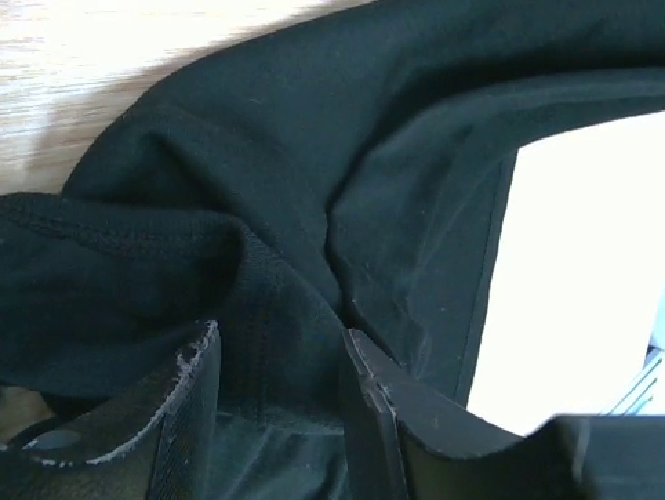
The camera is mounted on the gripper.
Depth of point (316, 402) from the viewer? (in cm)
15.5 centimetres
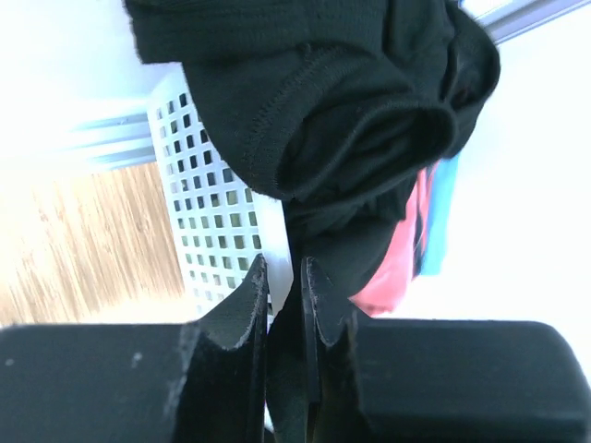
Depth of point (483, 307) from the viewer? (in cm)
48.7 centimetres
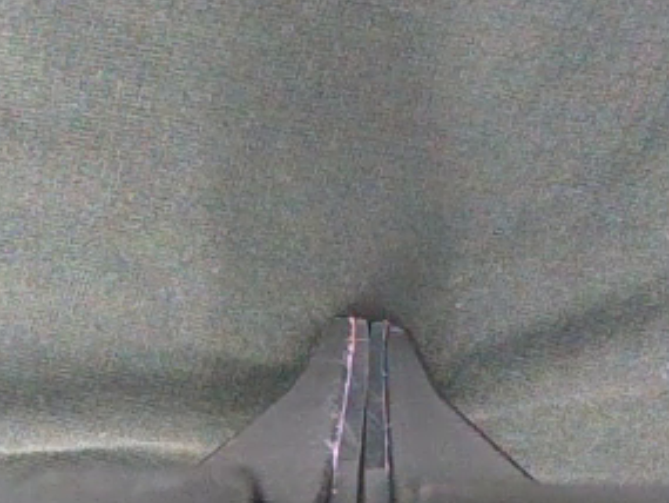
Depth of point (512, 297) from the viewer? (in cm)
14.8 centimetres
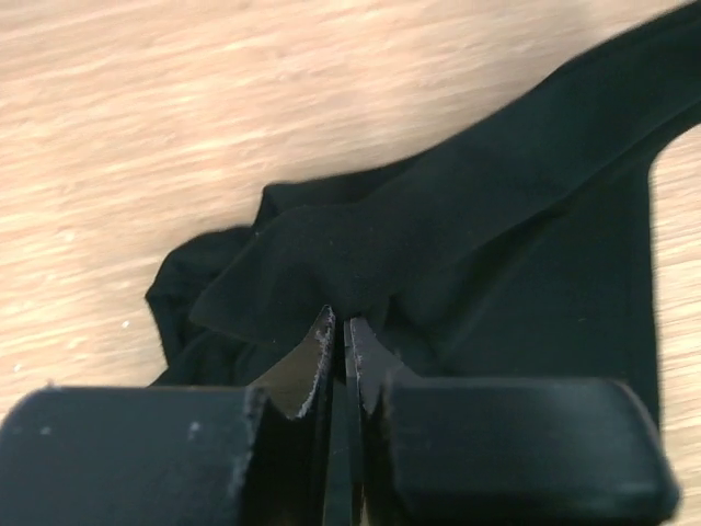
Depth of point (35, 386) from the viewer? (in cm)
29.3 centimetres
